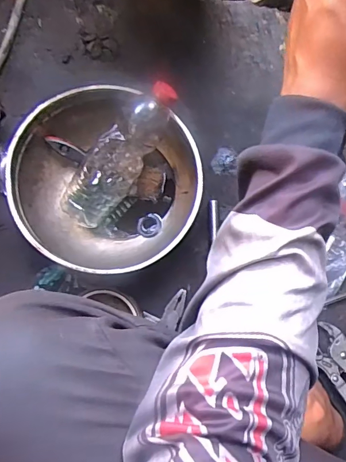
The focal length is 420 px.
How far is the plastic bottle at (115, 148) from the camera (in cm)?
58.3
